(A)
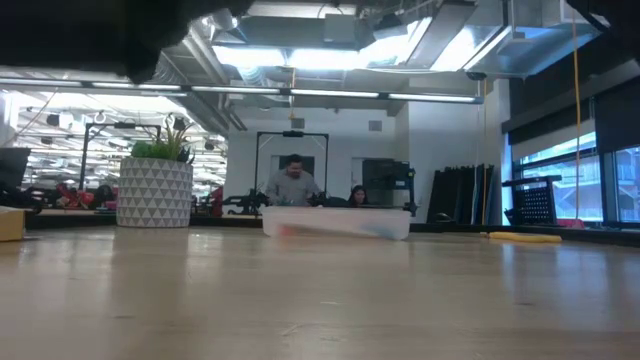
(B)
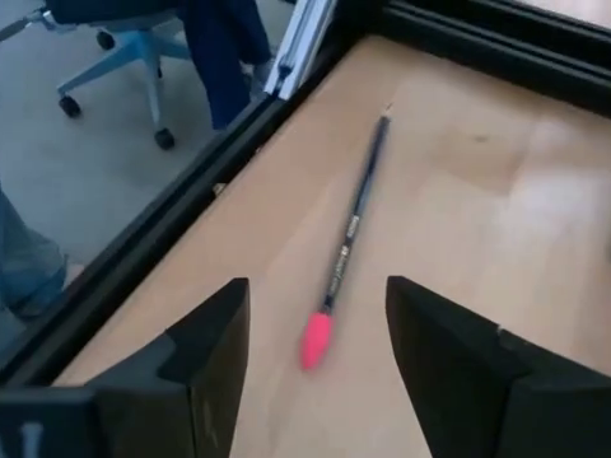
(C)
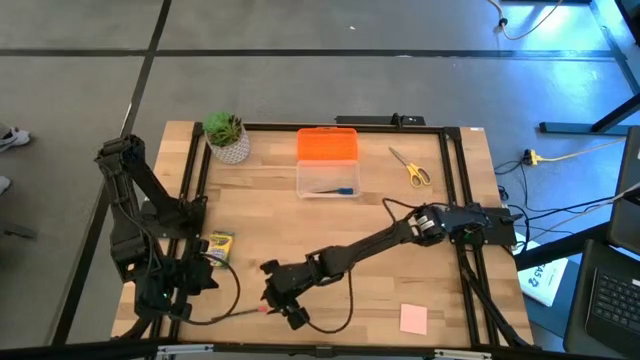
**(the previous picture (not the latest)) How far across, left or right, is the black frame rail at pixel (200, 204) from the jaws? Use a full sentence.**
The left/right gap between the gripper fingers and the black frame rail at pixel (200, 204) measures 0.060 m left.

